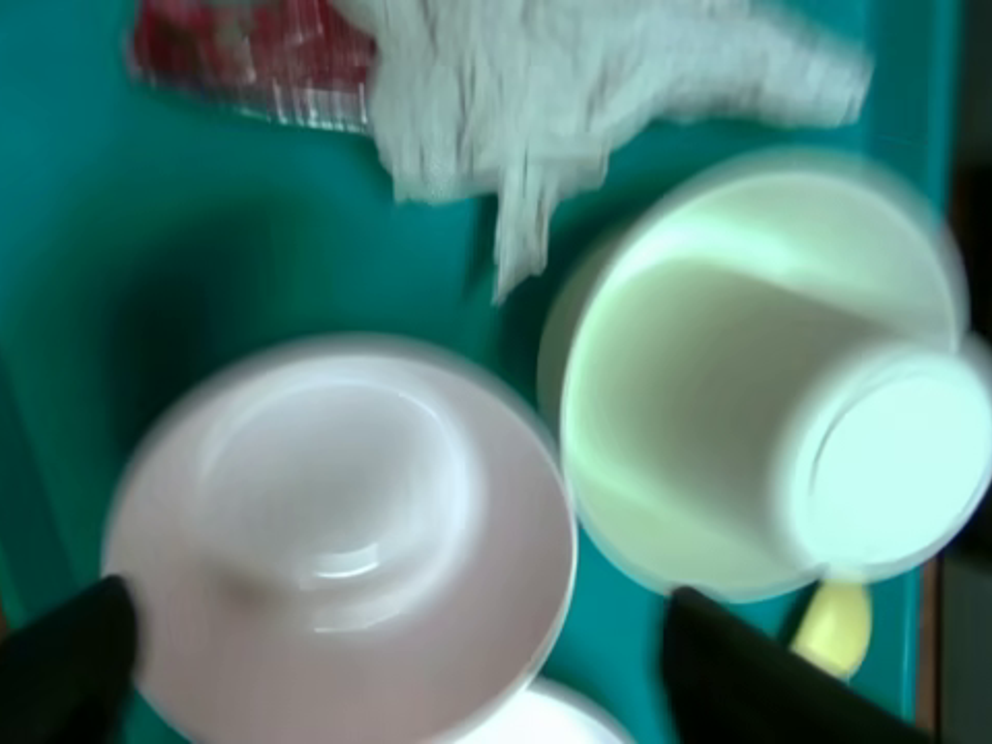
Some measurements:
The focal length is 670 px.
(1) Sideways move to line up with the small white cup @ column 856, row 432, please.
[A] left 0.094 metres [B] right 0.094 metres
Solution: B
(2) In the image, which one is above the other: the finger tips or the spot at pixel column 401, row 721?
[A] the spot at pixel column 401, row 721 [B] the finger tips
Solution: B
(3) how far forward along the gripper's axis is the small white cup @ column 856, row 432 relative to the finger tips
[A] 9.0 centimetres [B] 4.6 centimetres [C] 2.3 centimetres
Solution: B
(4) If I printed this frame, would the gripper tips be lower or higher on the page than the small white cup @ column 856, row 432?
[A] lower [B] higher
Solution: A
